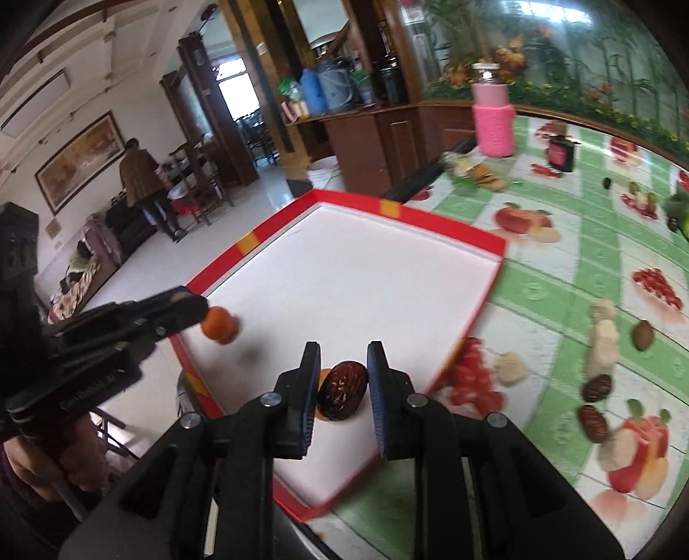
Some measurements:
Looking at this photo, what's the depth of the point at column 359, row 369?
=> In camera coordinates, the point at column 359, row 369 has a depth of 11.8 centimeters.
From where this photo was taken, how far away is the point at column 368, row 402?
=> The point at column 368, row 402 appears at a camera distance of 16.6 centimeters.
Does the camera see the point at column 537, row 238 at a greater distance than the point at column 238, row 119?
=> no
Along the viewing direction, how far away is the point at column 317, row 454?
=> In camera coordinates, the point at column 317, row 454 has a depth of 14.6 centimeters.
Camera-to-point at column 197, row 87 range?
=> The picture puts the point at column 197, row 87 at a depth of 234.0 centimeters.
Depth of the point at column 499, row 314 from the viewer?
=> From the viewpoint of this photo, the point at column 499, row 314 is 18.8 centimeters away.
